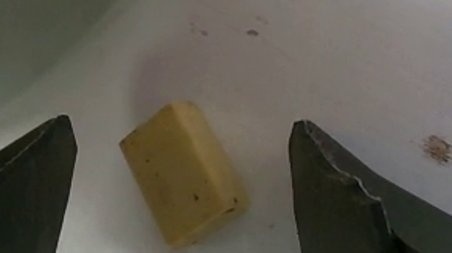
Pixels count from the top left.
How wide does the small tan eraser near [194, 191] measure? Give it in centimeters. Answer in a sentence.
A gripper closing on the small tan eraser near [194, 191] needs an opening of about 2.4 centimeters.
At what distance from the camera does the small tan eraser near [194, 191] appear? Give it in centimeters. Answer in a sentence.
Along the camera's viewing axis, the small tan eraser near [194, 191] is 15.2 centimeters out.
